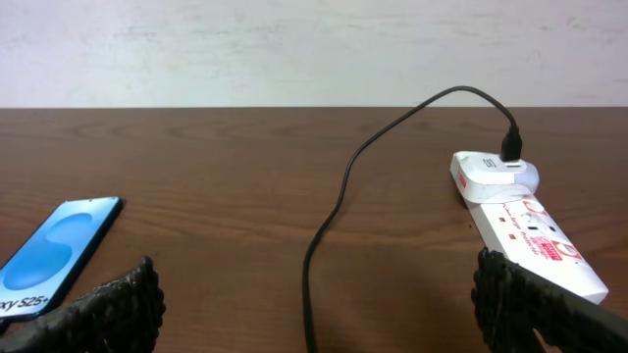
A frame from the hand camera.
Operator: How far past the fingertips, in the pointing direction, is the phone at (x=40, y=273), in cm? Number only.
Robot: 15.5
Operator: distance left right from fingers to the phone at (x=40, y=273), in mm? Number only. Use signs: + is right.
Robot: -252
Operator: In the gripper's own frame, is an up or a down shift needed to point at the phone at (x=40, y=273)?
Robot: down
